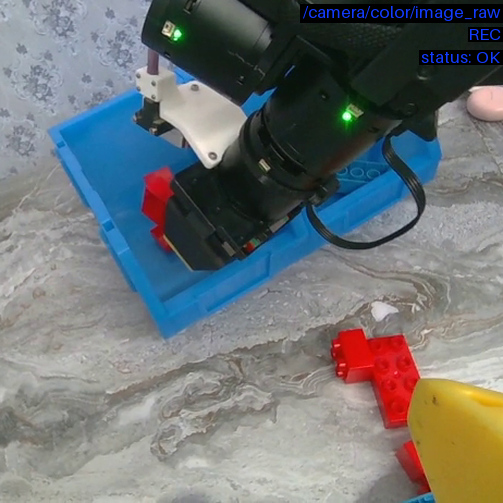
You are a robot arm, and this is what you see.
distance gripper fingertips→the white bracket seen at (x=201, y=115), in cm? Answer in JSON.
{"answer_cm": 22.4}
